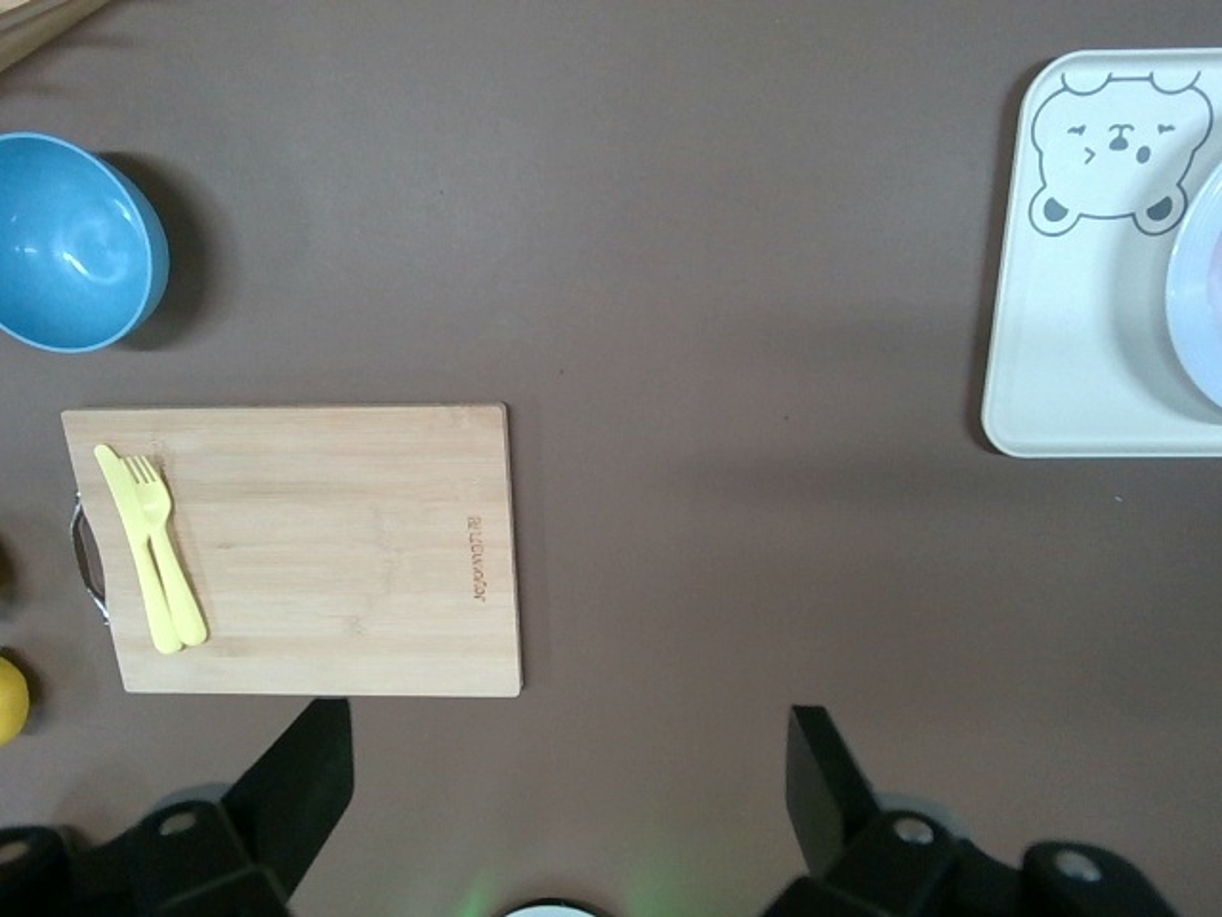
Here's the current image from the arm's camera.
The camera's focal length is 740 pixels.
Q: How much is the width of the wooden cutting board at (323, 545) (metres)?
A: 0.326m
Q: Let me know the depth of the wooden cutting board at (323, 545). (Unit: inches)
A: 22.3in
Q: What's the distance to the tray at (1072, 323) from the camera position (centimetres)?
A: 51.8cm
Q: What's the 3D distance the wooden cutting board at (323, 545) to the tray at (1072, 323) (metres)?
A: 0.572m
